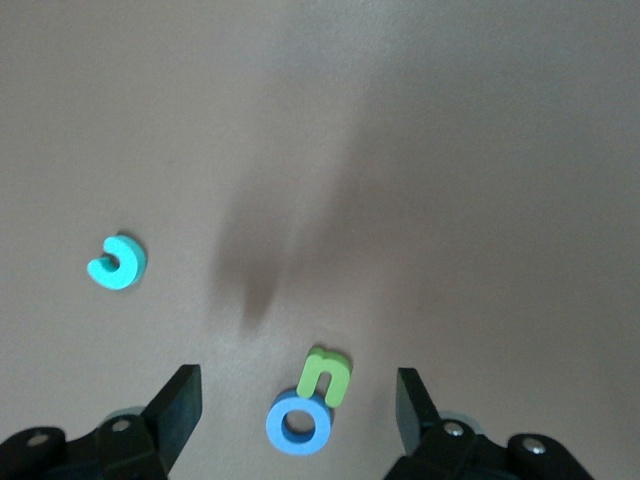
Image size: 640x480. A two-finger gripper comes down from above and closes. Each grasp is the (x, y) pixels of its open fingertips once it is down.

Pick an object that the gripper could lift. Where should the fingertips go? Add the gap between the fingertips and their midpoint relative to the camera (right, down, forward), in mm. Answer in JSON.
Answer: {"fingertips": [[255, 382], [356, 415]], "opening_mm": 54, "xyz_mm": [-8, 79, 197]}

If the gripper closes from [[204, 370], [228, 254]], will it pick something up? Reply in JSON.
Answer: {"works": false, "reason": "misses"}

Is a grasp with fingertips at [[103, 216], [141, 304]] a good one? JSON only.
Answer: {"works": true}

